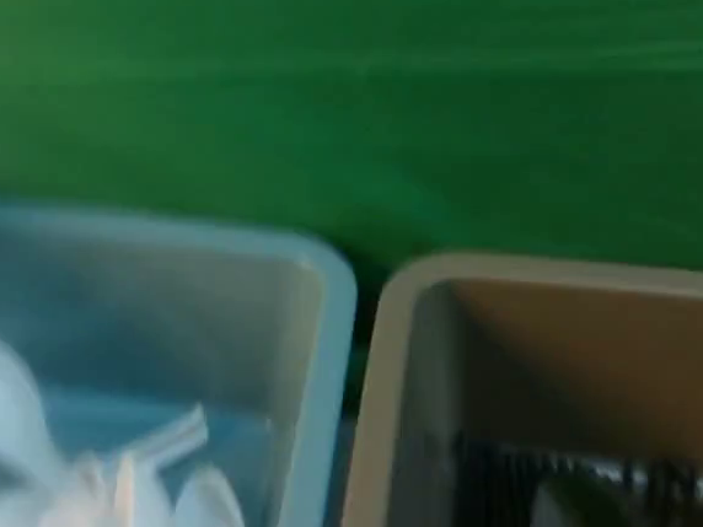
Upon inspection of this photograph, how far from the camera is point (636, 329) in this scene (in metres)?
0.43

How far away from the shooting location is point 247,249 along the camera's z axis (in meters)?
0.44

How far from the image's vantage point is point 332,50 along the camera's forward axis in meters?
0.40

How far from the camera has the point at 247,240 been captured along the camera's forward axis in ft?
1.45

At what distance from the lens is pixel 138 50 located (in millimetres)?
411

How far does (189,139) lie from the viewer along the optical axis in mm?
435

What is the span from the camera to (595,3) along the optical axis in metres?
0.37

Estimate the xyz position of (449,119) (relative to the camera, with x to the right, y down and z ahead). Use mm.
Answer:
(35, -52, 409)

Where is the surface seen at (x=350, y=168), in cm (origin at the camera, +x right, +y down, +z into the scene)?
(0.0, -3.7, 43.3)

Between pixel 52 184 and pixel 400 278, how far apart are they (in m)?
0.15

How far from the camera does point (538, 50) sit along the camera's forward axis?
383 millimetres

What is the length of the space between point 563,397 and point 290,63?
0.18m

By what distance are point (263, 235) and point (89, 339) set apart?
0.332 feet

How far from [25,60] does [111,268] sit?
0.301 feet

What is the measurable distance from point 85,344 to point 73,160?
0.09 meters

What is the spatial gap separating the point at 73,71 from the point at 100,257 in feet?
0.26

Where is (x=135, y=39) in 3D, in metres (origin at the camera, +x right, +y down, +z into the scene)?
(-0.080, -0.083, 0.407)

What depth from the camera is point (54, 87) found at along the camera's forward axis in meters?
0.43
